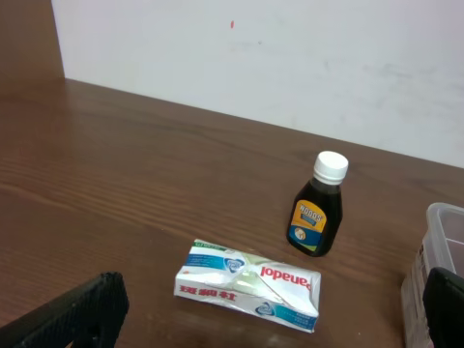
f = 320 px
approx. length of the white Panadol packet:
12 cm.
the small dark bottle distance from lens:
31 cm.
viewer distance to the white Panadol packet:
26 cm.
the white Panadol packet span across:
5 cm.
